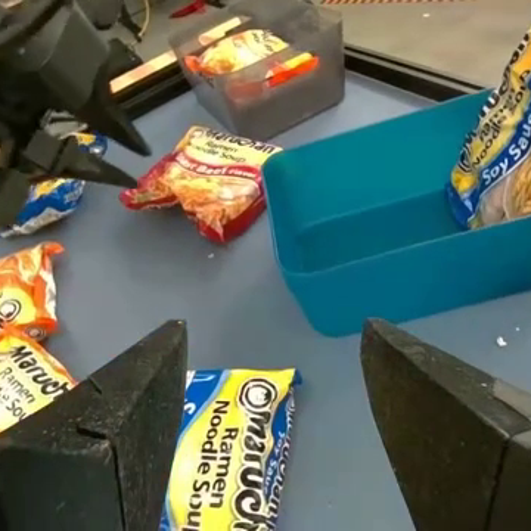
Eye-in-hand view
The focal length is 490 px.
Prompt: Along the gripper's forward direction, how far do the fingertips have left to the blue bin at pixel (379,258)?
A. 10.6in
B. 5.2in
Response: B

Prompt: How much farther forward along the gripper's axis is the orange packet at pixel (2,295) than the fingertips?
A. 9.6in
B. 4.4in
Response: A

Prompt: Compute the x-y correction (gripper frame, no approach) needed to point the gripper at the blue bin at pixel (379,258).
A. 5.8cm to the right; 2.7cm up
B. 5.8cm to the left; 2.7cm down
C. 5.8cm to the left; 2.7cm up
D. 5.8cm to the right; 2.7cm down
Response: D

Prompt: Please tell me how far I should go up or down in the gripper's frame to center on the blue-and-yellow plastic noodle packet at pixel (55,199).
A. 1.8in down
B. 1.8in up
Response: A

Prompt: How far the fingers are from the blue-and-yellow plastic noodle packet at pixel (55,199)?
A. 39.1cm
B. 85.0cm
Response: A

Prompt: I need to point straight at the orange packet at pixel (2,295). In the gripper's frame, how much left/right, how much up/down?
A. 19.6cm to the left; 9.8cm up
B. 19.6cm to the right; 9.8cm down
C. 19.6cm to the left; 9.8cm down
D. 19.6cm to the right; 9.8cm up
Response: C

